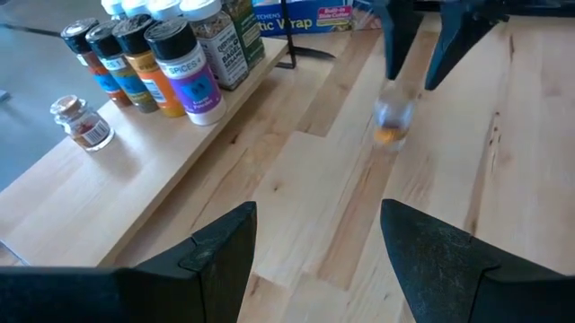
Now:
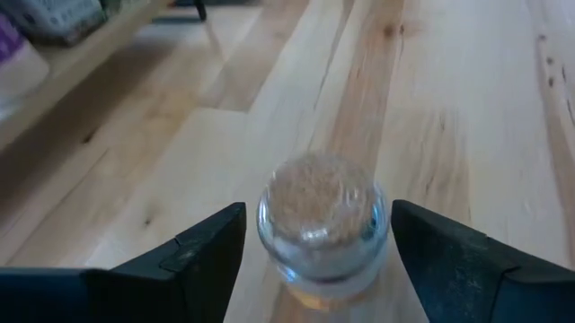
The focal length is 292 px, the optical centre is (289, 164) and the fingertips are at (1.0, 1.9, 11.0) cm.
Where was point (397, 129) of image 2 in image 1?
[404, 157]
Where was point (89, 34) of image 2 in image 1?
[240, 83]
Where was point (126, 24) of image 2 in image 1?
[258, 78]
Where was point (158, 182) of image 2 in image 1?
[278, 170]
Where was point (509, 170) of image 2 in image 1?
[454, 185]
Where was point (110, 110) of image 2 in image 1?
[243, 125]
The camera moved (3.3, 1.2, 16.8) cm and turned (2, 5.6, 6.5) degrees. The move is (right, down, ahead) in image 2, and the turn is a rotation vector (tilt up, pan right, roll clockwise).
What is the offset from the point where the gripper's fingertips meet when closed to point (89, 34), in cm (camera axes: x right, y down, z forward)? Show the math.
In image 1: (240, 83)
Lens distortion: small
With the camera's turn undone = (240, 83) rotated by (-2, -5.6, -6.5) degrees = (202, 100)
Shift in x = 202 - 89 = 113 px
Pixels from centre = 202 - 289 = -87 px
Depth = (focal length · move right - pixels from centre · move ahead) / shift = (292 · 3.3 - (-87) · 16.8) / 113 = (963.6 - (-1461.6)) / 113 = 2425.2 / 113 = 21.5 cm
Right of the camera ≈ -15.0 cm
Down from the camera ≈ -9.7 cm
From the fingertips = (right, down, depth) - fingertips = (-15.0, -9.7, 21.5) - (1.0, 1.9, 11.0) = (-16.0, -11.6, 10.5) cm
Between the fingers? no
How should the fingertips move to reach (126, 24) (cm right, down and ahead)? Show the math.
In image 1: (258, 78)
Lens distortion: small
With the camera's turn undone = (258, 78) rotated by (-2, -5.6, -6.5) degrees = (220, 93)
Shift in x = 220 - 126 = 94 px
Pixels from centre = 220 - 289 = -69 px
Depth = (focal length · move right - pixels from centre · move ahead) / shift = (292 · 3.3 - (-69) · 16.8) / 94 = (963.6 - (-1159.2)) / 94 = 2122.8 / 94 = 22.6 cm
Right of the camera ≈ -12.8 cm
Down from the camera ≈ -11.0 cm
From the fingertips = (right, down, depth) - fingertips = (-12.8, -11.0, 22.6) - (1.0, 1.9, 11.0) = (-13.8, -12.9, 11.6) cm
Between the fingers? no
